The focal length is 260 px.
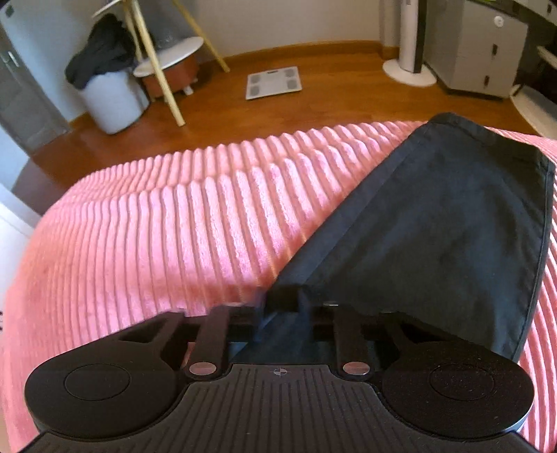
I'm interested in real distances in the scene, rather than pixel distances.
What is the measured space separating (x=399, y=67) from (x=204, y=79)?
1.071m

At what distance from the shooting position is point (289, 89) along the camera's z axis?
107.5 centimetres

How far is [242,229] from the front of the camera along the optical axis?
0.616ft

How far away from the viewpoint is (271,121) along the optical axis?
3.247ft

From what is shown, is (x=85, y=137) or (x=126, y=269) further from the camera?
(x=85, y=137)

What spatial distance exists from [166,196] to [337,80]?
1.152 meters

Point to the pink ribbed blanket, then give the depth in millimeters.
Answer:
(157, 223), 209 millimeters

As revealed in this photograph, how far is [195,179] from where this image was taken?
0.730 feet

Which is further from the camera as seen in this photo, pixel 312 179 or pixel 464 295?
pixel 312 179

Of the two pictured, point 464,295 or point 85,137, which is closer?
point 464,295

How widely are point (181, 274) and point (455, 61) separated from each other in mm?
1269

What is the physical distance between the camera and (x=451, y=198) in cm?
16.5

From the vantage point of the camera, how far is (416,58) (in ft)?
3.011

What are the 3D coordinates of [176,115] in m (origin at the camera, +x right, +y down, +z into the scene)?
(-0.502, -0.565, 1.071)

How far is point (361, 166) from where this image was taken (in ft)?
0.652

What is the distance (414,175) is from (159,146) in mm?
1175

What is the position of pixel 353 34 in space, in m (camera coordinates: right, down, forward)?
(0.390, -1.104, 1.090)

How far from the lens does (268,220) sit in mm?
187
